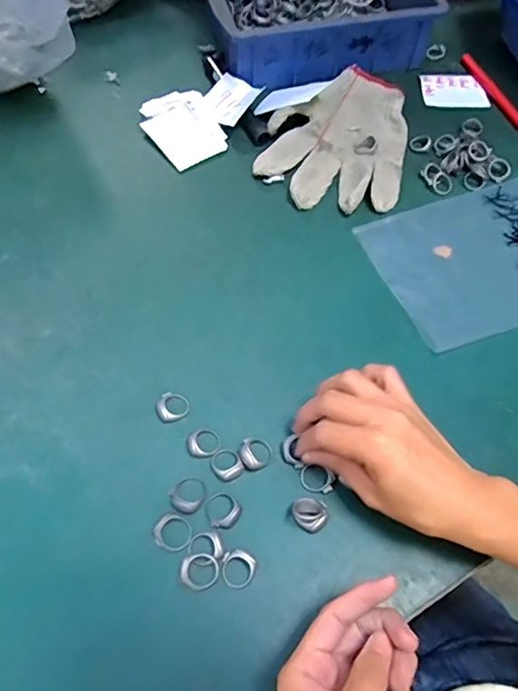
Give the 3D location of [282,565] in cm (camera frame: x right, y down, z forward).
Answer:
(1.6, 14.2, 34.2)

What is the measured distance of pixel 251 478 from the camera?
1.212ft

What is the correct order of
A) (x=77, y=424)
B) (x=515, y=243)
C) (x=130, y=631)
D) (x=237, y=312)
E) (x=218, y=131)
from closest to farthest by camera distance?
(x=130, y=631)
(x=77, y=424)
(x=237, y=312)
(x=515, y=243)
(x=218, y=131)

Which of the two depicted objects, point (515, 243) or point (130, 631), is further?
point (515, 243)

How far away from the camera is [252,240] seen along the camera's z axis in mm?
486

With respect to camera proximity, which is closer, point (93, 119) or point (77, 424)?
point (77, 424)

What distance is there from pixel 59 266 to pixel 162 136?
0.623 feet

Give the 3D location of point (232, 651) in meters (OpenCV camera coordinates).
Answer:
(-0.016, 0.185, 0.319)

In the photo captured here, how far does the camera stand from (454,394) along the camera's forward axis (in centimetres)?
40.6

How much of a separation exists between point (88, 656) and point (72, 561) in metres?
0.055

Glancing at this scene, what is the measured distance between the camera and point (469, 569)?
34.9 centimetres

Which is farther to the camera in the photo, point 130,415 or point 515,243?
point 515,243

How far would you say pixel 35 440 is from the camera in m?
0.381

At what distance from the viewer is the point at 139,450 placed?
37.7cm

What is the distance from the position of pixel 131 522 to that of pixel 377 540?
0.164 meters

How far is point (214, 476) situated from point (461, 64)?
58.6cm

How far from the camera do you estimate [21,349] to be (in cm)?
41.9

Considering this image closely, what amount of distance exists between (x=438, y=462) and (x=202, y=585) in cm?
16.6

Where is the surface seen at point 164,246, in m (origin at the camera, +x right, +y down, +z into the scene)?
(-0.086, -0.090, 0.480)

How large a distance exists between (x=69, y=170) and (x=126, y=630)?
0.410 meters

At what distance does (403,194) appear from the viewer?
519 mm

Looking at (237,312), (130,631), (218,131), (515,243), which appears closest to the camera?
(130,631)

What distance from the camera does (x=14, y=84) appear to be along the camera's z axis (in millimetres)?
547
